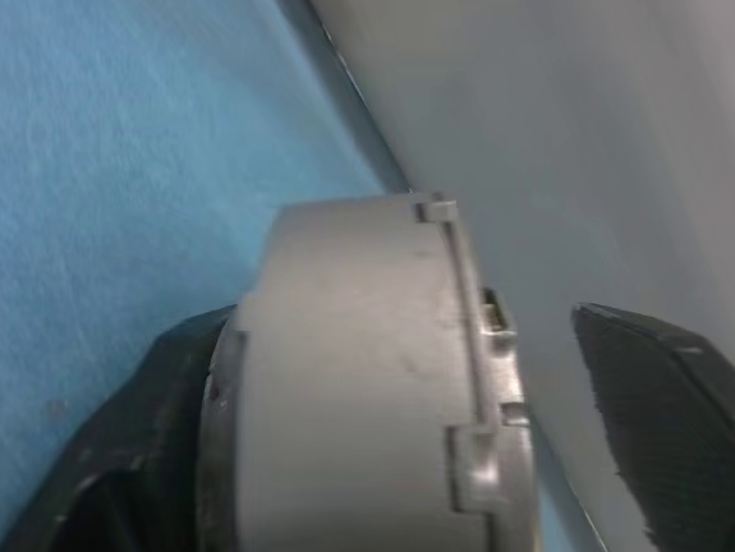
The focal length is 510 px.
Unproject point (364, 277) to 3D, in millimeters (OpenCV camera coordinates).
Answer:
(0, 0, 77)

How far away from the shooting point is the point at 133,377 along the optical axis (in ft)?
0.24

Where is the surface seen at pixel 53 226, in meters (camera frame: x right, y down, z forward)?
(-0.068, -0.011, 0.106)

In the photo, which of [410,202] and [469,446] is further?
[410,202]

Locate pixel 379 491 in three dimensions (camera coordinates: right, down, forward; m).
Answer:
(0.001, 0.027, 0.062)

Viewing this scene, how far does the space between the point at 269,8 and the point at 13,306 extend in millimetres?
310

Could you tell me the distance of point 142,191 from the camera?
0.14 meters

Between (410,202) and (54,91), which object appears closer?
(410,202)

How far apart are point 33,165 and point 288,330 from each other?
81mm

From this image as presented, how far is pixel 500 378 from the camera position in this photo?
0.07m

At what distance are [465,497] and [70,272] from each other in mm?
90

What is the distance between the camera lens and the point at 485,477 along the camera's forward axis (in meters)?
0.06

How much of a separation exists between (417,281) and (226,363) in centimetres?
3.0

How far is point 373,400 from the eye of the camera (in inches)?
2.59

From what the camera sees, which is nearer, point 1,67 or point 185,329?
point 185,329

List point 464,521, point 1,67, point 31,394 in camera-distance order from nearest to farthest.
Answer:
1. point 464,521
2. point 31,394
3. point 1,67

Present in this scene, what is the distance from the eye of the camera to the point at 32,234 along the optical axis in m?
0.10

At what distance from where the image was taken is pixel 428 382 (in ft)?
0.22

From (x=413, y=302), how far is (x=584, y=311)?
5.2 cm

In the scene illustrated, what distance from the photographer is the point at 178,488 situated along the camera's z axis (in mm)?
66

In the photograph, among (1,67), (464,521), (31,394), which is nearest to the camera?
(464,521)

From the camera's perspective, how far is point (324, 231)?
0.09 m
